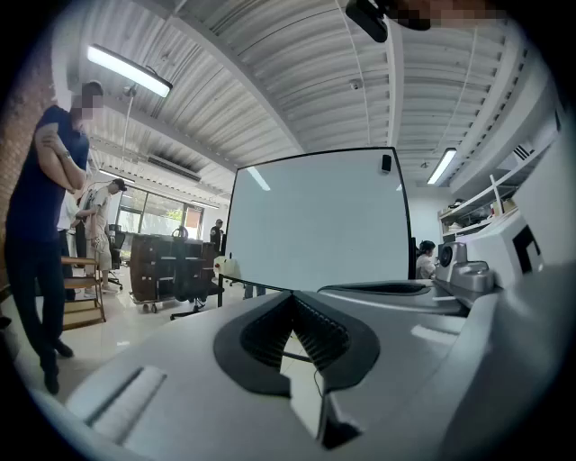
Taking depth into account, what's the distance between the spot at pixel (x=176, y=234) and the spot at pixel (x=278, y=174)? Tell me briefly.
It's about 133.3 cm.
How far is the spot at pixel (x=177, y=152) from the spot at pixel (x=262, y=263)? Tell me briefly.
Somewhere around 331.8 cm.
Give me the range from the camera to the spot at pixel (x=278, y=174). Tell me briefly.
Looks like 92.5 cm.
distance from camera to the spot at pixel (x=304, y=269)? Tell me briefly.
Somewhere near 75.1 cm.
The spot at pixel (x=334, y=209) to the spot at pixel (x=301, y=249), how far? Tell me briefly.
Around 30.2 cm, point to point.
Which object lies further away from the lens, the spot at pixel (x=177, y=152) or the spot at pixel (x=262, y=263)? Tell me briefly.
The spot at pixel (x=177, y=152) lies farther out.
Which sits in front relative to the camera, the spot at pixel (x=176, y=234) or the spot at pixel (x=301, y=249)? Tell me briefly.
It looks like the spot at pixel (x=301, y=249) is nearer.
